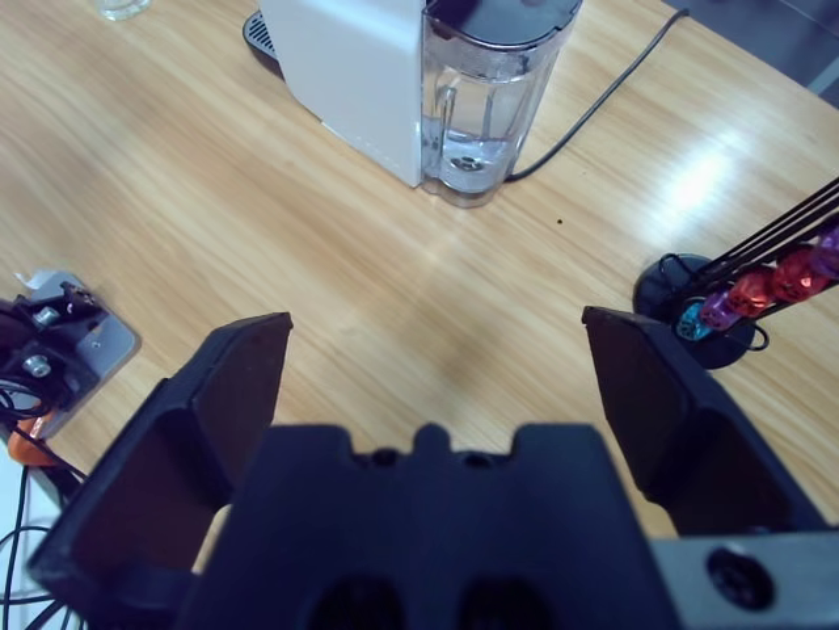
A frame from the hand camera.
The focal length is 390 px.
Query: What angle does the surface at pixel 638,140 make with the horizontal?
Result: 0 deg.
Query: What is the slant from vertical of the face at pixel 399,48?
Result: 6 deg.
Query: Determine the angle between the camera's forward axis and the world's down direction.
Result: 18 deg.
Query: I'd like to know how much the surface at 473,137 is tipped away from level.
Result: 88 deg.
